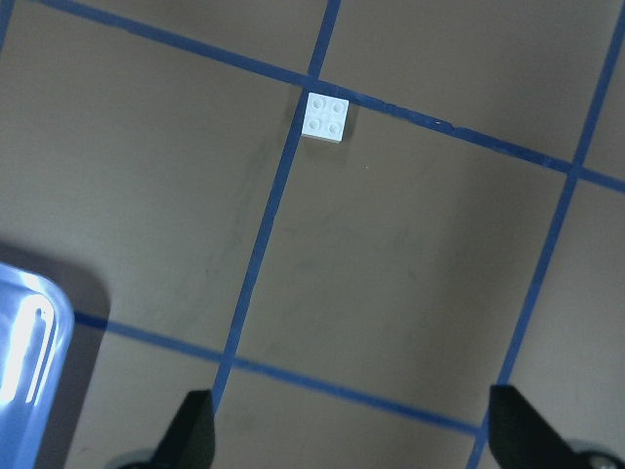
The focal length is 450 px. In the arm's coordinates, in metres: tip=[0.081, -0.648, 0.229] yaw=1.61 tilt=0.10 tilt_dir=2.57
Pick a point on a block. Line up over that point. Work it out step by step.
Block: pixel (326, 111)
Spot straight below the gripper: (314, 294)
Gap right in the picture ~ 0.011 m
Gap up in the picture ~ 0.148 m
Picture right, in the arm's axes = (cos(yaw), sin(yaw)) = (cos(1.61), sin(1.61)) = (-0.039, 0.999)
Picture up, in the arm's axes = (-sin(yaw), cos(yaw)) = (-0.999, -0.039)
Move = gap right * picture right + gap up * picture up = 0.011 * (-0.039, 0.999) + 0.148 * (-0.999, -0.039) = (-0.148, 0.005) m
Goal = tip + move = (0.081, -0.648) + (-0.148, 0.005) = (-0.067, -0.643) m
Length of the move = sqrt((-0.148)**2 + 0.005**2) = 0.148 m
Lined up before the move (within 0.02 m)? 0.148 >= 0.02, so no
